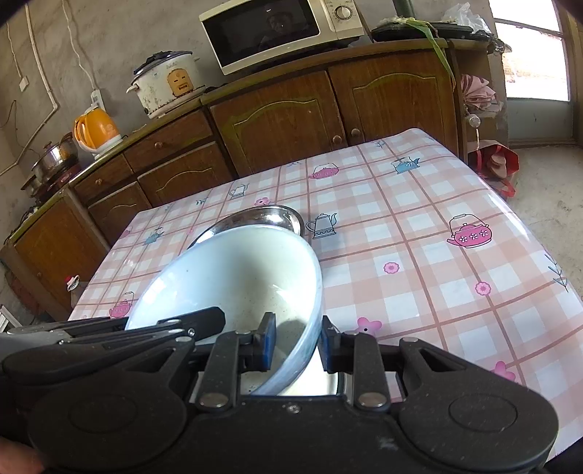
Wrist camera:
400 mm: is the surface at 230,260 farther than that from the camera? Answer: no
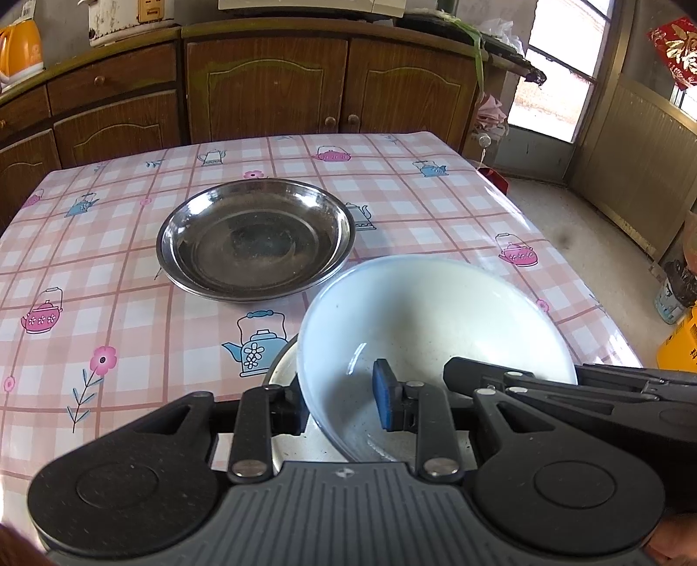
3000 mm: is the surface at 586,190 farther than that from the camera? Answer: no
